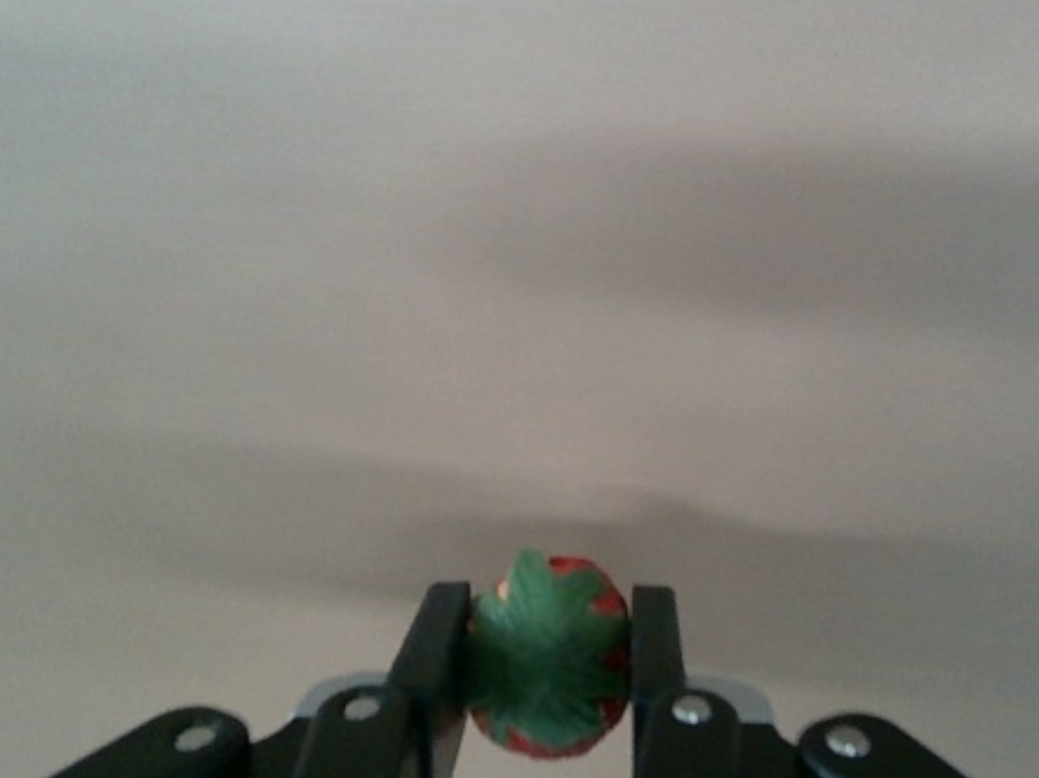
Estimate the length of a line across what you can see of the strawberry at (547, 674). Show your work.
Actual span ≈ 3.0 cm
Opposite edges: (547, 558), (547, 758)
Span in the image = 758 − 558 = 200 px
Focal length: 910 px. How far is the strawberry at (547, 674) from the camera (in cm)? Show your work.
Distance from the camera = focal length × actual span ÷ span in the image = 910 × 3.0 ÷ 200 = 13.7 cm
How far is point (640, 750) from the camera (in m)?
0.11
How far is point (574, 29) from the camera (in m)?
0.16
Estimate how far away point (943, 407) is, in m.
0.18
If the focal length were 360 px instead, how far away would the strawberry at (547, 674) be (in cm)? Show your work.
Distance from the camera = focal length × actual span ÷ span in the image = 360 × 3.0 ÷ 200 = 5.4 cm
